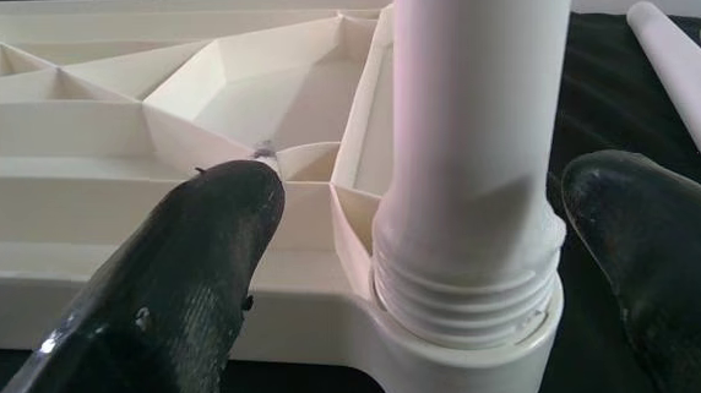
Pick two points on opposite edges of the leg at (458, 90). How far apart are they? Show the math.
True span: about 3.1 cm
Edges: (394, 87), (557, 96)
Span in the image = sqrt((557 - 394)^2 + (96 - 87)^2) = 163 px
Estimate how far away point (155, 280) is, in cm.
6.2
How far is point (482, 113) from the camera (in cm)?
8.8
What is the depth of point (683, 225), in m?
0.07
